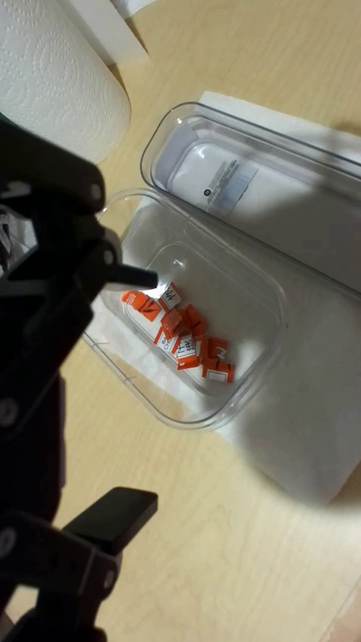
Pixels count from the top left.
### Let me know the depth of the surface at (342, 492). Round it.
It's roughly 29 centimeters from the lens.

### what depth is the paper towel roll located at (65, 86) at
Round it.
33 centimeters, roughly.

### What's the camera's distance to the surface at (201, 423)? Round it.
It's about 33 centimeters away.

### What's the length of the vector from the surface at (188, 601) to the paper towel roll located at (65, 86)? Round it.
About 47 centimeters.

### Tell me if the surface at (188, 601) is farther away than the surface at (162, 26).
nope

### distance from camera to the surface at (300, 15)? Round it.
Its depth is about 35 centimeters.

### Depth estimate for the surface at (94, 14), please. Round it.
35 centimeters, roughly.

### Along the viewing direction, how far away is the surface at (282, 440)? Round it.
Maybe 31 centimeters.

